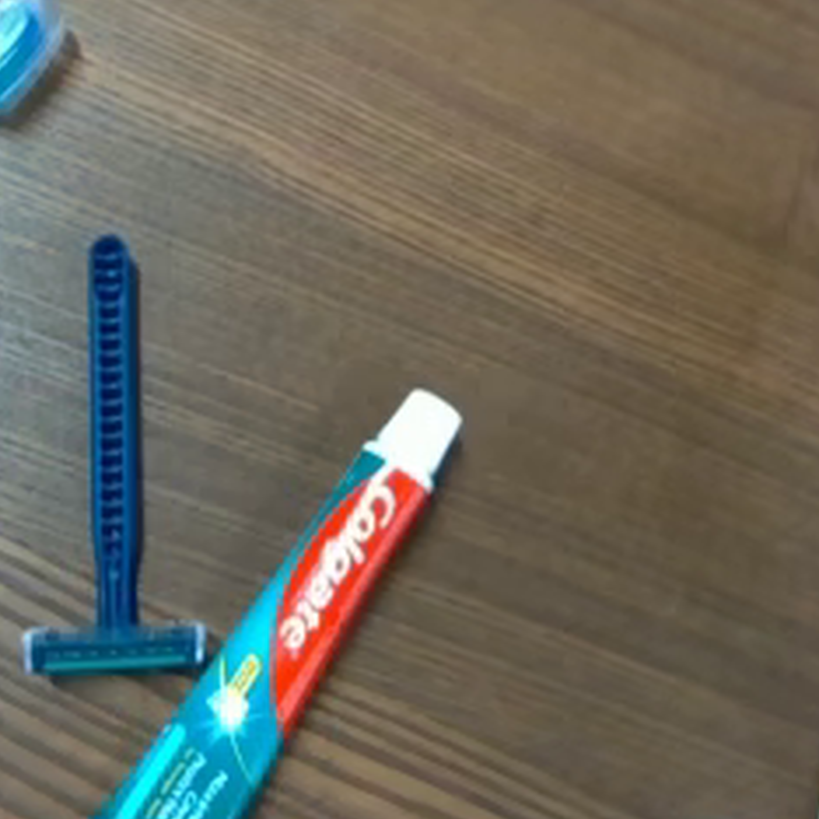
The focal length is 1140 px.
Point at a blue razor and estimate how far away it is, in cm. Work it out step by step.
Location: (124, 645)
Endpoints: (117, 239), (117, 670)
Size in the image = 670 - 239 = 431 px
True size ~ 11.3 cm
Depth = focal length * true size / size in the image = 1140 * 11.3 / 431 = 29.9 cm
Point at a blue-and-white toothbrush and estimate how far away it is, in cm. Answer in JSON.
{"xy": [15, 40], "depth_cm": 30.4}
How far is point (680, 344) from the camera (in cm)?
34.0
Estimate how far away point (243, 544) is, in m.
0.304
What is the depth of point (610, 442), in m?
0.329
